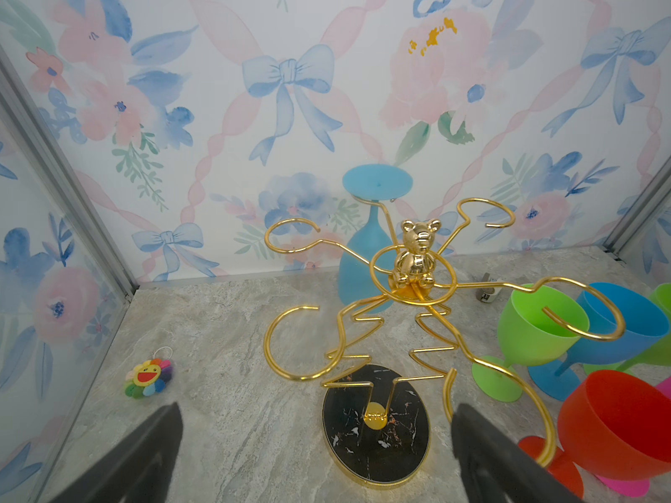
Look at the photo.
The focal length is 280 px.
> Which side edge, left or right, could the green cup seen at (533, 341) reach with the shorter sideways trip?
right
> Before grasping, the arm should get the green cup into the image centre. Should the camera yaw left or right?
right
